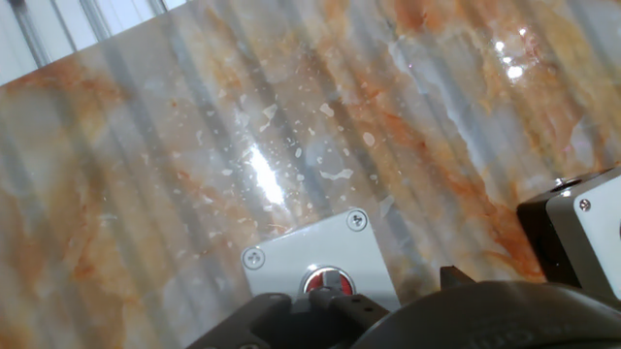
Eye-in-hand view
1. In terms of distance to the camera, which is greater: the spot at (414,114) or the spot at (568,238)?
spot at (414,114)
2. Depth of the spot at (398,69) minus depth of the spot at (164,335) (mm)?
48
3. Tell me how far into the scene the spot at (472,176) sits, measured from the camera. Report lengths in mm.
345
4. From the camera, how far is the spot at (117,110) (mm)?
319
5. From the camera's point of view, is the spot at (77,181) more than 170 mm away? Answer yes or no.
Yes.
